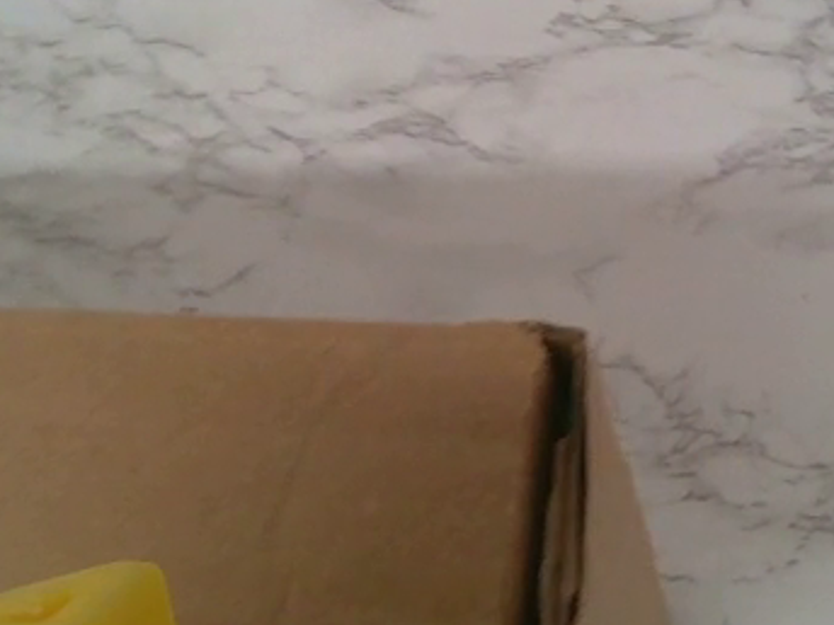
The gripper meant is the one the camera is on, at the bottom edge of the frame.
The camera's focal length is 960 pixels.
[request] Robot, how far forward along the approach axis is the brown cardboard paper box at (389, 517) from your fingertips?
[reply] 0.7 inches
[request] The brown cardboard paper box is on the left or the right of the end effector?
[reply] left
